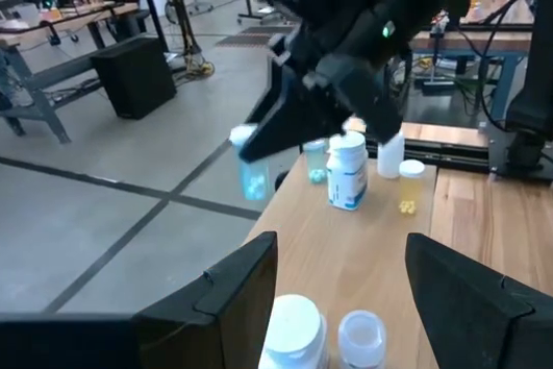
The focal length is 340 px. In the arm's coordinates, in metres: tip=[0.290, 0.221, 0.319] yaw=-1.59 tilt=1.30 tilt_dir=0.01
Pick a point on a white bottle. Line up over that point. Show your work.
White bottle: pixel (294, 330)
Spot straight below the gripper: below the image
Error right in the image ≈ -0.035 m
Error up in the image ≈ 0.037 m
Image right, in the arm's axes = (cos(yaw), sin(yaw)) = (cos(-1.59), sin(-1.59)) = (-0.019, -1.000)
Image up, in the arm's axes = (-sin(yaw), cos(yaw)) = (1.000, -0.019)
Move = error right · image right + error up · image up = -0.035 · (-0.019, -1.000) + 0.037 · (1.000, -0.019) = (0.038, 0.034) m
New position = tip + move = (0.290, 0.221) + (0.038, 0.034) = (0.328, 0.255) m
Distance to move = √(0.038² + 0.034²) = 0.051 m
Lined up already (within 0.02 m)? 0.051 ≥ 0.02, so no
